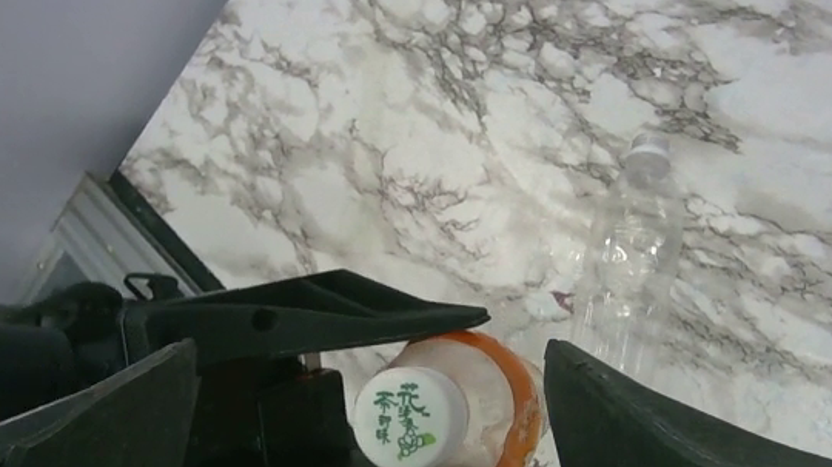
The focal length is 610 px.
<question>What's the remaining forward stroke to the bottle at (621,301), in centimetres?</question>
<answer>Approximately 20.7 cm.</answer>
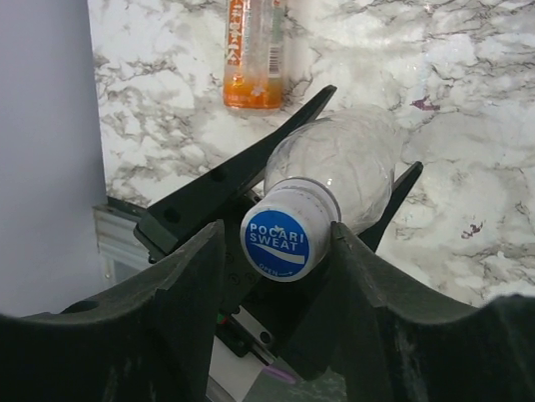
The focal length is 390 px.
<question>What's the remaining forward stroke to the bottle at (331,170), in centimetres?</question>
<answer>Approximately 2.7 cm.</answer>
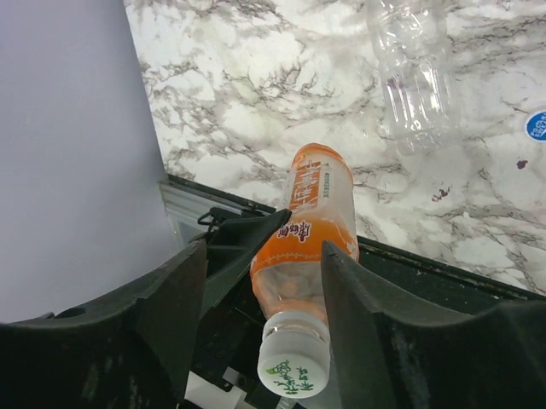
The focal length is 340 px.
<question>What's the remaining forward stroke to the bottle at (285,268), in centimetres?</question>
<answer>Approximately 0.6 cm.</answer>
